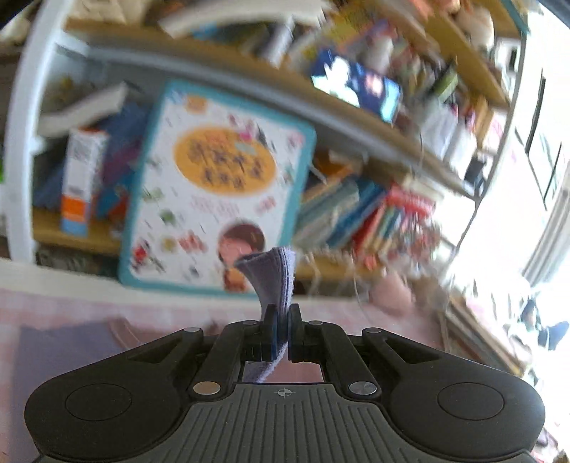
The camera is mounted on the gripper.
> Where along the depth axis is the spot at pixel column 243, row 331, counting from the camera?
0.093 m
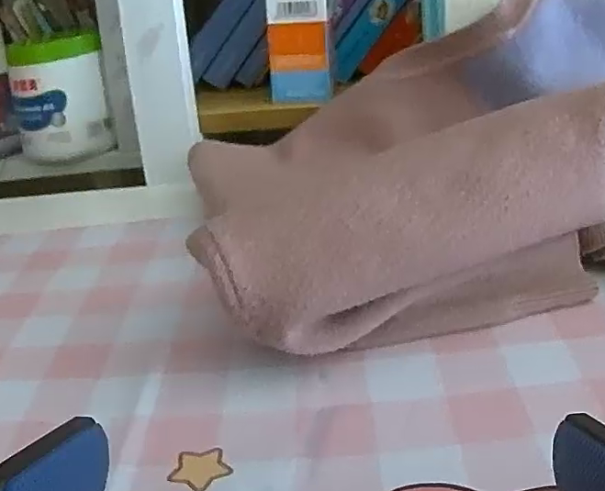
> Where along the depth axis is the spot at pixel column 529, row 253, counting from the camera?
0.269 m
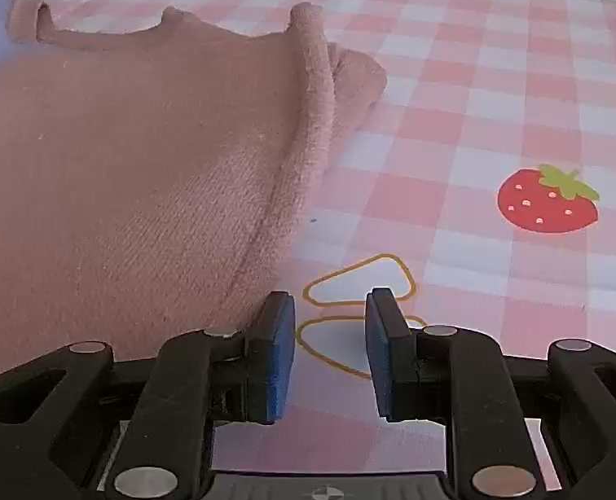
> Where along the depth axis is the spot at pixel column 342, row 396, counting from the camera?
0.157 m
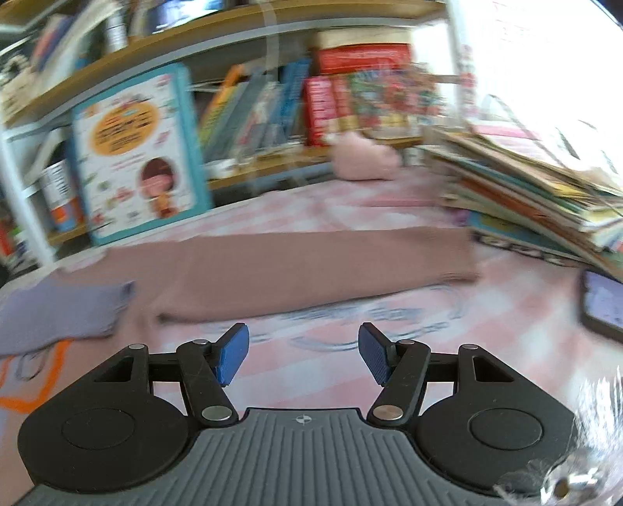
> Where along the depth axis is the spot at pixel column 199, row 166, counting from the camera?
0.447 m
